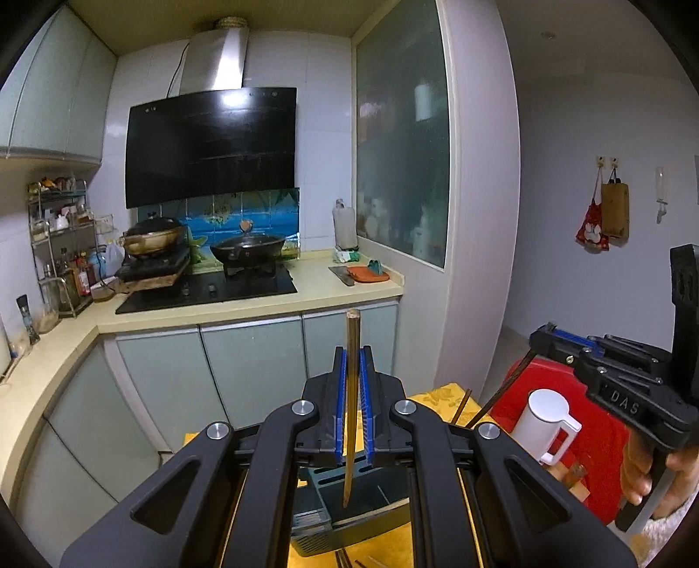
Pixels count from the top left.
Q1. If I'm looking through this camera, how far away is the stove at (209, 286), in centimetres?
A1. 98.4 cm

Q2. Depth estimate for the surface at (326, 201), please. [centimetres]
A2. 137.6 cm

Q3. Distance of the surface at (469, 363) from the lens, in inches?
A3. 36.4 in

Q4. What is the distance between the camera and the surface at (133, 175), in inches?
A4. 33.8 in

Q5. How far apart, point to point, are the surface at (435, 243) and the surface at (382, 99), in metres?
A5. 0.714 m

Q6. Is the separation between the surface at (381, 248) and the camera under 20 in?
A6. no

